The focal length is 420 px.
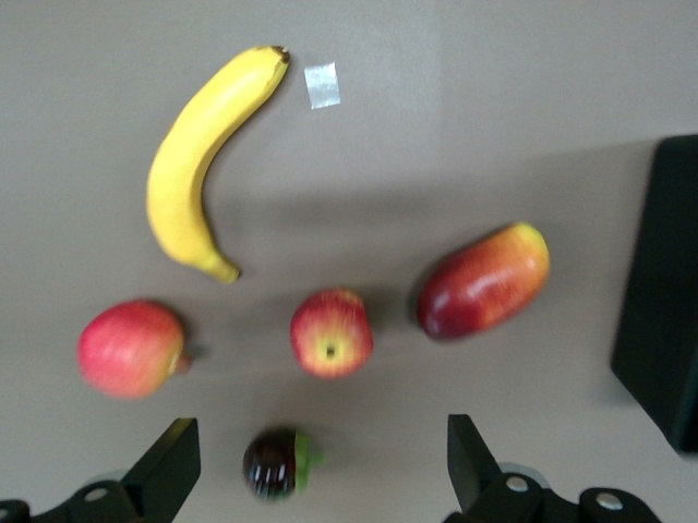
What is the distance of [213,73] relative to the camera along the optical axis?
32.4cm

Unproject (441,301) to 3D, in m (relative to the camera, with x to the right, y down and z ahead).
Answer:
(0.070, 0.028, 0.333)

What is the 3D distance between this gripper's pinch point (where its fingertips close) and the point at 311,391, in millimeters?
256

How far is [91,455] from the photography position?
43.6 centimetres

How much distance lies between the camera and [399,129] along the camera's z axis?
33.7cm

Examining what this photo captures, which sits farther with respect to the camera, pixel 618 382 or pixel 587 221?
pixel 618 382

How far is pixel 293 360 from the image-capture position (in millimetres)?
401

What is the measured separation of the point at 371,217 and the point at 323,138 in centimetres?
7.5

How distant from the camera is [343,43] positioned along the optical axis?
0.32 metres

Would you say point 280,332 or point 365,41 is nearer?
point 365,41

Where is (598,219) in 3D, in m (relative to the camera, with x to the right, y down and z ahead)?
(0.211, -0.040, 0.360)

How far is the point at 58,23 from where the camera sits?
0.31m

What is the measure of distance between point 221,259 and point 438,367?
0.732 feet

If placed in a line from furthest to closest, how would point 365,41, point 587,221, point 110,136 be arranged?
point 587,221, point 110,136, point 365,41

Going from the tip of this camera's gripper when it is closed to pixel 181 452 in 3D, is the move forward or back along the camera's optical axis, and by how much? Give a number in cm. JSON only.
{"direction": "back", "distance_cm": 2.9}

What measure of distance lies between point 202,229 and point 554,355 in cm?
33.9

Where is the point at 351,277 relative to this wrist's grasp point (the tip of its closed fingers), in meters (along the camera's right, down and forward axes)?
(0.010, -0.052, 0.211)

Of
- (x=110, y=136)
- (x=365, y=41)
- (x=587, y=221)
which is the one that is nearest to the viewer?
(x=365, y=41)

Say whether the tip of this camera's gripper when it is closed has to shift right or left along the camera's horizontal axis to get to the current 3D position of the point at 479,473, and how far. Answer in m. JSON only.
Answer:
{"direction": "right", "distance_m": 0.045}

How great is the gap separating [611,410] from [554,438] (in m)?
0.06

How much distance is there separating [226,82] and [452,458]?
282mm

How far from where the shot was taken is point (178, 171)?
0.32 metres

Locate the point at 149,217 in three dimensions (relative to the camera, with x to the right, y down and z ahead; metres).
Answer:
(-0.172, -0.042, 0.358)

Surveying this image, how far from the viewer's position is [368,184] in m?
0.35

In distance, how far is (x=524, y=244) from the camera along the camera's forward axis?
1.073 feet

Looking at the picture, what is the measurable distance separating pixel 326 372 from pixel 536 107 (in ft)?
0.88

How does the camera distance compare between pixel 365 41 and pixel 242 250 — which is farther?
pixel 242 250
